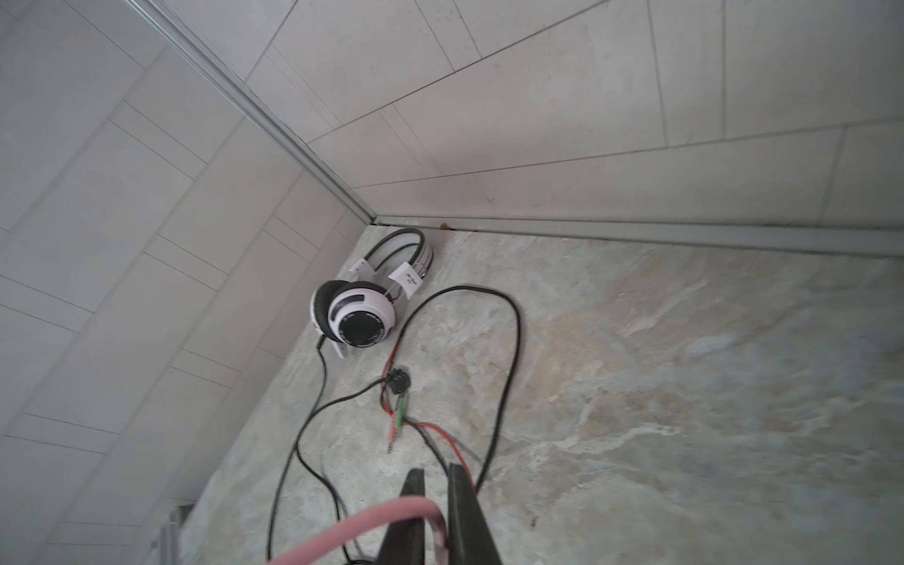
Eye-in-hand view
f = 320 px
How far are the tips of the gripper jaws from the white-and-black headphones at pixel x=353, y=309?
[A] 11 cm [B] 68 cm [C] 37 cm [D] 21 cm

[C] 37 cm

